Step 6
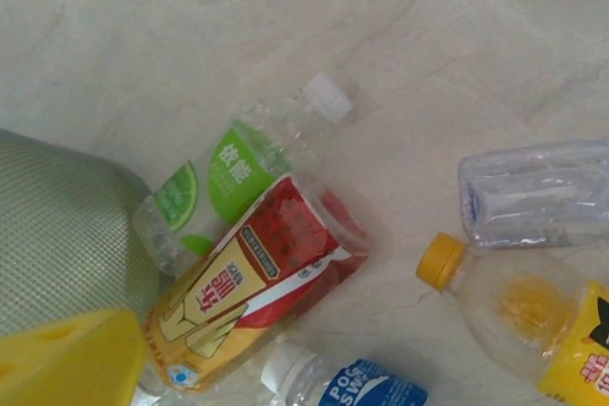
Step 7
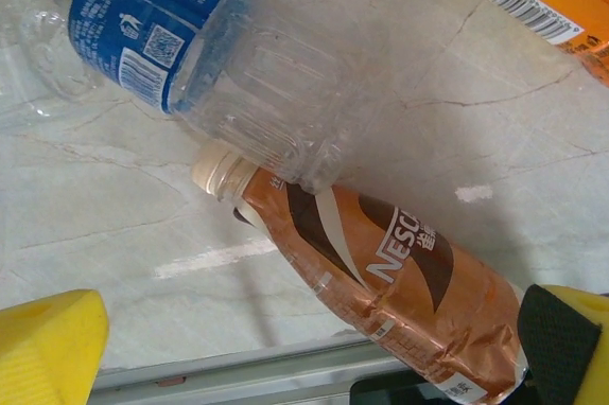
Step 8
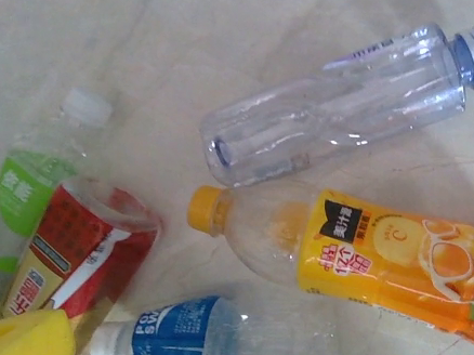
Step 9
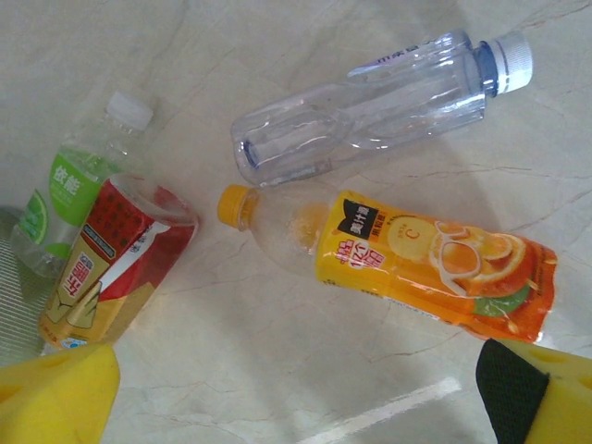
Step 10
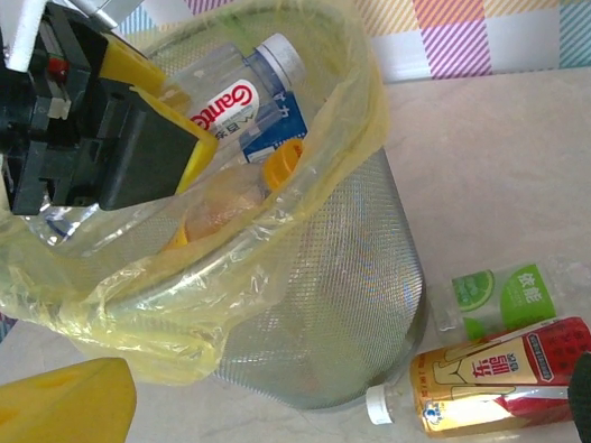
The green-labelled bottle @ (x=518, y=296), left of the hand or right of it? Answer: Right.
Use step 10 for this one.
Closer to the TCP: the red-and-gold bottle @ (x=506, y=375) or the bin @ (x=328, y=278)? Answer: The bin.
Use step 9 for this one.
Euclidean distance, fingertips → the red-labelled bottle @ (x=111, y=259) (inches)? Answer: 8.2 inches.
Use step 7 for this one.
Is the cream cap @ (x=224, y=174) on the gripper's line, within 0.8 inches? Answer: No.
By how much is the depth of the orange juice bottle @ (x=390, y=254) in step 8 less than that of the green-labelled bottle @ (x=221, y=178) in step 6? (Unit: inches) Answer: 3.0 inches.
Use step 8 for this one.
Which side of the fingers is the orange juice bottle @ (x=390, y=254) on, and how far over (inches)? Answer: 2.3 inches to the right.
